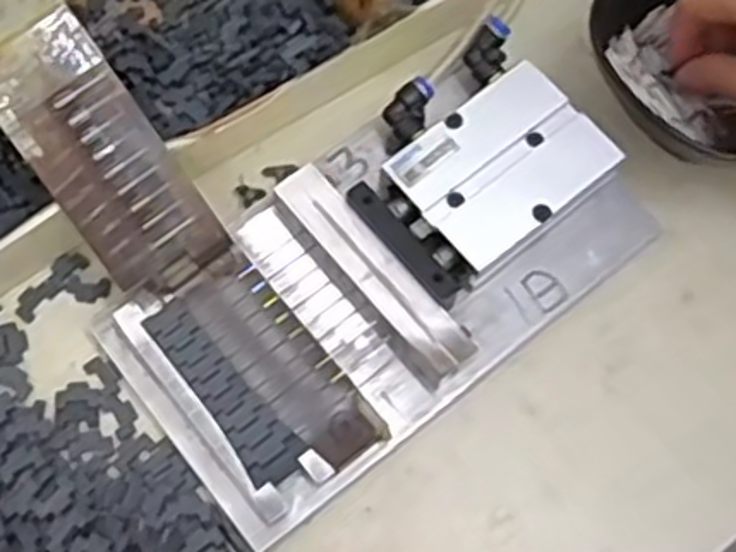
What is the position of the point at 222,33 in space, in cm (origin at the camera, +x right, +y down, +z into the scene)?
(-6.8, -11.2, 47.7)

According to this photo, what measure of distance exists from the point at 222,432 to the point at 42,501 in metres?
0.076

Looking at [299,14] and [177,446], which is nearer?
[177,446]

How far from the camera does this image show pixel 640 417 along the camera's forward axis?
0.439m

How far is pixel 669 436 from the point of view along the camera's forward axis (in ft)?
1.432

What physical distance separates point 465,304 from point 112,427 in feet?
0.515

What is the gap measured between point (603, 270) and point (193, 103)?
19.5 cm

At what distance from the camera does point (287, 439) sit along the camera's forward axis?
40.6cm

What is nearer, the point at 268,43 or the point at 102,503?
the point at 102,503

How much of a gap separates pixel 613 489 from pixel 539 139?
5.80 inches

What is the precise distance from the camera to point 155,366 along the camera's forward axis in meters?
0.415

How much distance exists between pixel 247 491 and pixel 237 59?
0.645 ft

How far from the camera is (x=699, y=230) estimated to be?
18.42 inches

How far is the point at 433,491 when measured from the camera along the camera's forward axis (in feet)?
1.378

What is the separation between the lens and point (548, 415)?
0.431 meters

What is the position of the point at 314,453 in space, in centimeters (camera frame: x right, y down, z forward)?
(-2.1, 6.9, 40.5)

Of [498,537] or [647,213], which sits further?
[647,213]

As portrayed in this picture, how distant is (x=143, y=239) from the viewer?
0.415m

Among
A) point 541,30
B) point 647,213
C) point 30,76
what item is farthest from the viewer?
point 541,30

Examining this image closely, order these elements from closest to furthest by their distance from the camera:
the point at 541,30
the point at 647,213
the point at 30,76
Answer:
the point at 30,76 → the point at 647,213 → the point at 541,30

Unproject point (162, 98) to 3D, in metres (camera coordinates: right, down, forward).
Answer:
(-0.094, -0.081, 0.467)

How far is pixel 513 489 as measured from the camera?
420 mm

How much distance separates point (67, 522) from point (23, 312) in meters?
0.095
